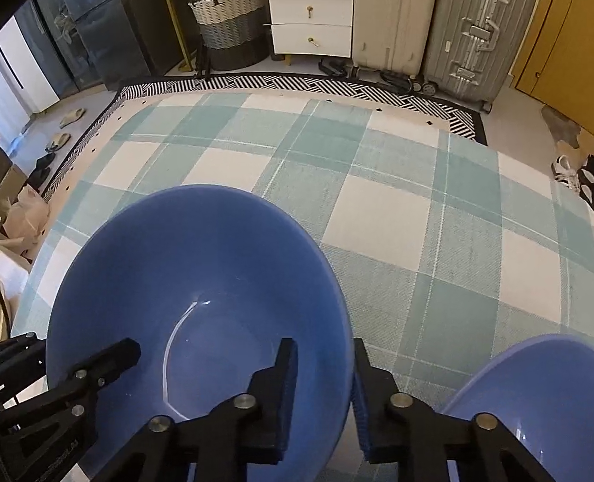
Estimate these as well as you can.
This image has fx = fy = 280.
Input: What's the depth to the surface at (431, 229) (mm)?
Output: roughly 230 millimetres
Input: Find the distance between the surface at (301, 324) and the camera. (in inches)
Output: roughly 6.1 inches
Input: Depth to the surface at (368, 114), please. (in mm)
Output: roughly 312 millimetres
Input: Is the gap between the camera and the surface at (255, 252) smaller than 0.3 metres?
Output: yes
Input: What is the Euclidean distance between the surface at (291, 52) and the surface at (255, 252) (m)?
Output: roughly 1.427 metres
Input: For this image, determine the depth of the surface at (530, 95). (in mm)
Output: roughly 1213 millimetres
